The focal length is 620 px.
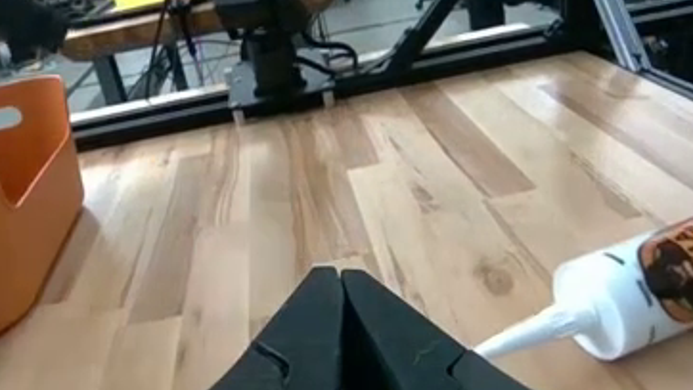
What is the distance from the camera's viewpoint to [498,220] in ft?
1.494

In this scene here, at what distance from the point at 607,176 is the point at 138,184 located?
1.436 ft

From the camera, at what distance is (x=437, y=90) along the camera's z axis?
73.6 cm

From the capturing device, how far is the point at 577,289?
31.2 cm

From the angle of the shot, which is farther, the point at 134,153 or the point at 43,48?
the point at 134,153

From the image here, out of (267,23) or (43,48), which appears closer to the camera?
(43,48)

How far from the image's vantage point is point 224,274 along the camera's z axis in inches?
17.61

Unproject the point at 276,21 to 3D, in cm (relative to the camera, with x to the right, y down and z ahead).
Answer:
(-8.3, -20.2, 71.8)

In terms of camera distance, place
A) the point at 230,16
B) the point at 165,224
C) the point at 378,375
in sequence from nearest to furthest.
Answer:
the point at 378,375 < the point at 165,224 < the point at 230,16

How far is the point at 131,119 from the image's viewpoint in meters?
0.792

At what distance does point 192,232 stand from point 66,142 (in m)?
0.139

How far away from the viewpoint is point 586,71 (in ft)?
2.300

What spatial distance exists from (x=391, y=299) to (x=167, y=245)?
17.26 inches

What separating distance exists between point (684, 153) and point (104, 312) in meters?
0.453

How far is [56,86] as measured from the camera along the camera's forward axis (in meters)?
0.563

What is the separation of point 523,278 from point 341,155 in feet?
0.860

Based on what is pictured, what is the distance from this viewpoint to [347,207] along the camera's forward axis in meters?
0.511

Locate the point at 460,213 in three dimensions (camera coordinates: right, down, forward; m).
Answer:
(0.084, 0.014, 0.475)

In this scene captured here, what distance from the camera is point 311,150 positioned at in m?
0.638

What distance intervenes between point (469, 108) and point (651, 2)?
0.307m

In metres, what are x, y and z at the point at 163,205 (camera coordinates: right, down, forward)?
(-0.174, 0.010, 0.575)

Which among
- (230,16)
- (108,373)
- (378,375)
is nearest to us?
(378,375)

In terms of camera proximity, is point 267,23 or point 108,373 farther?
point 267,23
